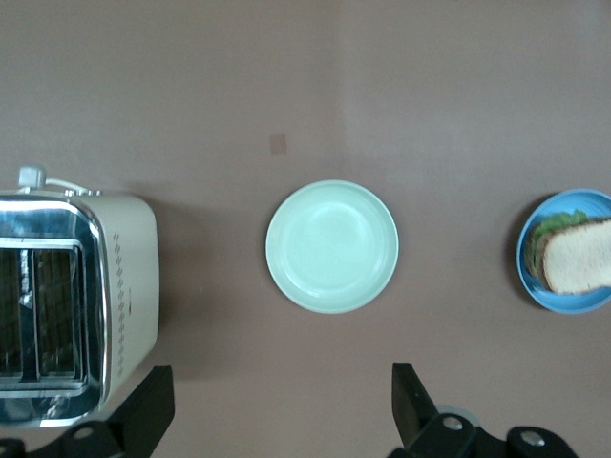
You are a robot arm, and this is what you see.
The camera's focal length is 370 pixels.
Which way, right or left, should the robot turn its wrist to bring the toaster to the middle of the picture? left
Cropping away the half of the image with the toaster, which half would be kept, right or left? right
